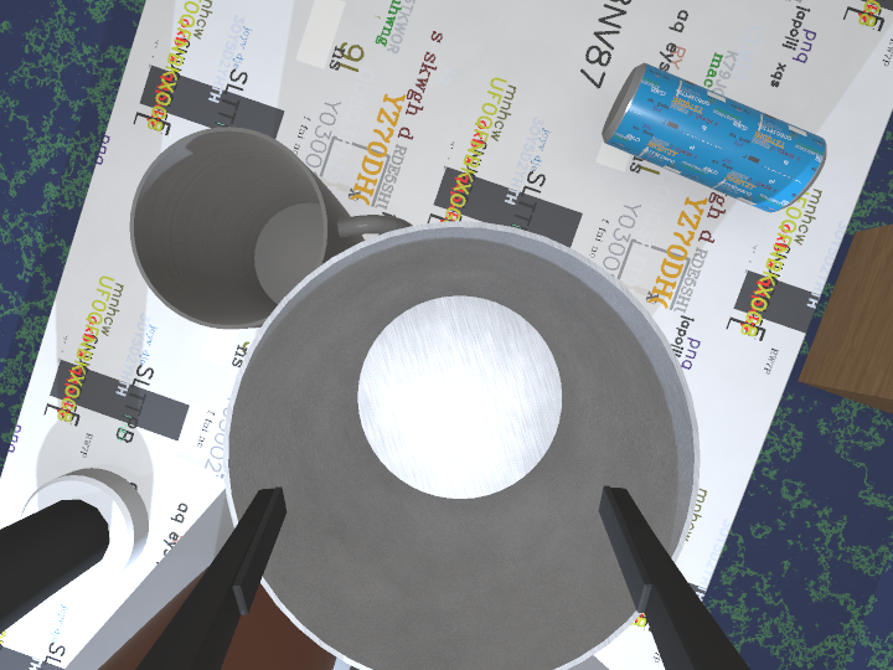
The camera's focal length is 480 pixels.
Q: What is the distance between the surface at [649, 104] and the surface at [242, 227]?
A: 28.6 cm.
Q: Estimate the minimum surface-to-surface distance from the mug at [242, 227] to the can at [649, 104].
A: 15.0 cm.
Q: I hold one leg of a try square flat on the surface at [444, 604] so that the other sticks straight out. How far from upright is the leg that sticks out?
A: 86 deg.
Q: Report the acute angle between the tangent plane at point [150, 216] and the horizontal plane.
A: 90 deg.
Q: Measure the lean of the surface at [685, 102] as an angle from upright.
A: 85 deg.
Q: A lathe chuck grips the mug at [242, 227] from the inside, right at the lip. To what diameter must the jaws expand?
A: 9.6 cm.
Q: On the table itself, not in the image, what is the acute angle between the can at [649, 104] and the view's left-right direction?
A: 23 deg.
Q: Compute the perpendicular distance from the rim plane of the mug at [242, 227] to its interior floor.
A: 12.7 cm.
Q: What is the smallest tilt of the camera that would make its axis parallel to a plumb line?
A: 3 deg.
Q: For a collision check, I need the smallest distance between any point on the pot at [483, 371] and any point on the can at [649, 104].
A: 12.0 cm.
